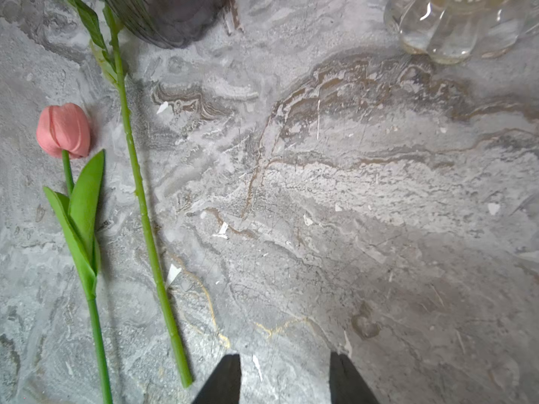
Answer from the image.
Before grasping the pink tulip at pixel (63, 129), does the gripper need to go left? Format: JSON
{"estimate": true}
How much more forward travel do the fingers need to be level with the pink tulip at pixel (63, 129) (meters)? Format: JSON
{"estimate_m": 0.159}
